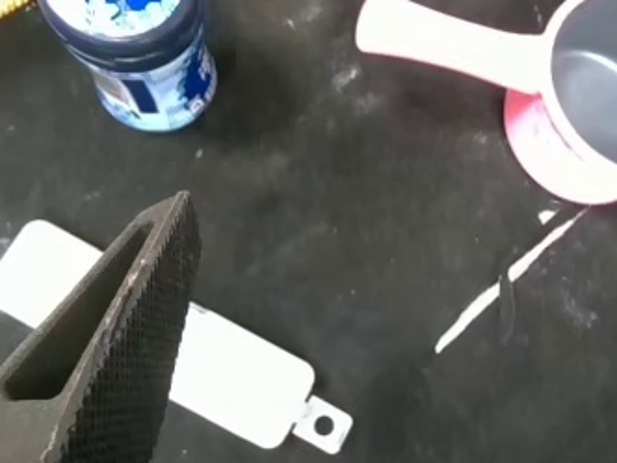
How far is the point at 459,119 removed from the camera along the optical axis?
0.902 ft

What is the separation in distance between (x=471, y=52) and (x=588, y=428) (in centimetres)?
16.9

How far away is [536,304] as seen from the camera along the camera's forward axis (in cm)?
26.1

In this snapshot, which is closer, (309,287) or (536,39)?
(536,39)

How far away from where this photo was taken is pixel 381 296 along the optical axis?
258 mm

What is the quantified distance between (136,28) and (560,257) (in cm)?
19.9

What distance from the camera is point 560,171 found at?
25.3cm

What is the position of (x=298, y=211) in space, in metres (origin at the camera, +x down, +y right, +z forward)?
(-0.009, -0.004, 0.262)

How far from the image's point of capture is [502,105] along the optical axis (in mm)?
278

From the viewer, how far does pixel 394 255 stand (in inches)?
10.28

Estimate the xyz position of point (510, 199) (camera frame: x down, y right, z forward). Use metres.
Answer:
(-0.015, 0.094, 0.270)

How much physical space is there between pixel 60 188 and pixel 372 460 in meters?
0.169

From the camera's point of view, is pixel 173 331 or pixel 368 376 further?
pixel 368 376

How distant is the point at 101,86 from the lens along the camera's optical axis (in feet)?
0.756

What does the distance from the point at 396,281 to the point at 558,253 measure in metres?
0.077

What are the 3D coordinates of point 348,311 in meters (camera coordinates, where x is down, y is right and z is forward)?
(0.034, 0.018, 0.256)

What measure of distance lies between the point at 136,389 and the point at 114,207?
0.572 ft

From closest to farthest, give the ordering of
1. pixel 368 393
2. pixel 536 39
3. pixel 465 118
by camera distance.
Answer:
pixel 536 39 → pixel 368 393 → pixel 465 118

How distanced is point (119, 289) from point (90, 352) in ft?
0.046

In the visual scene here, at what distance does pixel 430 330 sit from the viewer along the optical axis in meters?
0.256

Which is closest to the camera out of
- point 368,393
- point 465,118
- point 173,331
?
point 173,331

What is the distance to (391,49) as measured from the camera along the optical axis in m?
0.214

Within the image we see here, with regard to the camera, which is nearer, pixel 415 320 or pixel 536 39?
pixel 536 39
